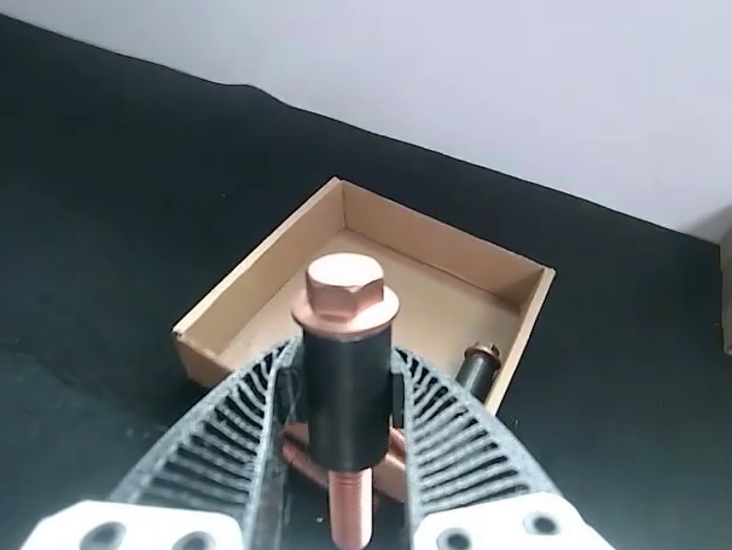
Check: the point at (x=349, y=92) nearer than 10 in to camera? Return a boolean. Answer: False
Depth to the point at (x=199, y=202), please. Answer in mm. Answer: Approximately 409 mm.
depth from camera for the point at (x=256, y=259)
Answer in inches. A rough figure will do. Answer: Roughly 13 in.
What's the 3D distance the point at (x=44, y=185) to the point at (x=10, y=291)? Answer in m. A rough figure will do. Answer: My estimate is 0.10 m.
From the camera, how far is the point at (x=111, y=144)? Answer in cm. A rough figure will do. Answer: Estimated at 45 cm.
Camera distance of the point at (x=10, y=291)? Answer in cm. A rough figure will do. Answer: The camera is 34 cm from the point at (x=10, y=291).
